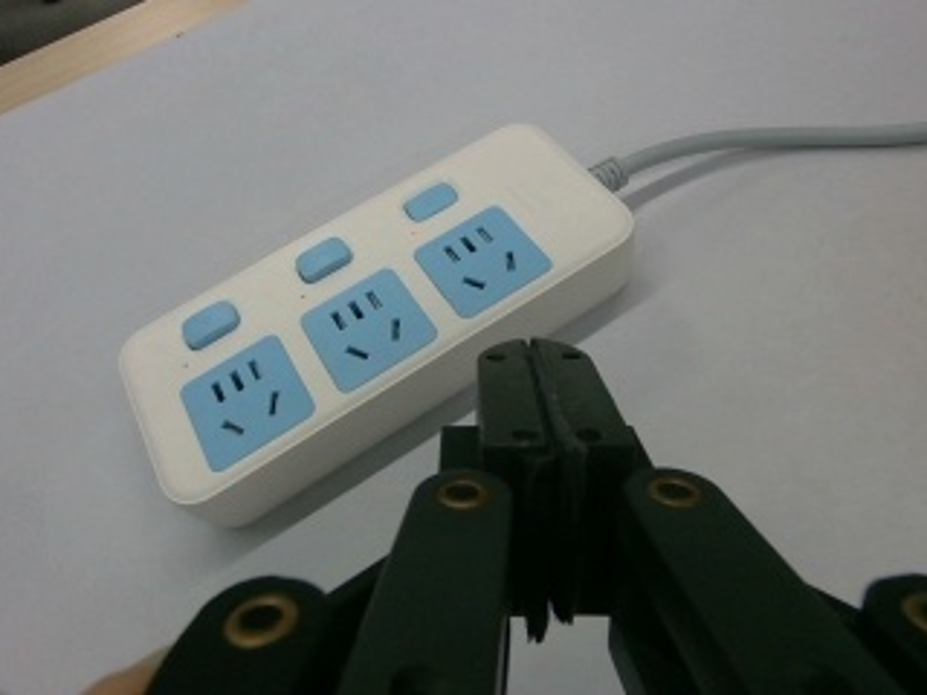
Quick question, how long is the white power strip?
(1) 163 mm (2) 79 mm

(1)

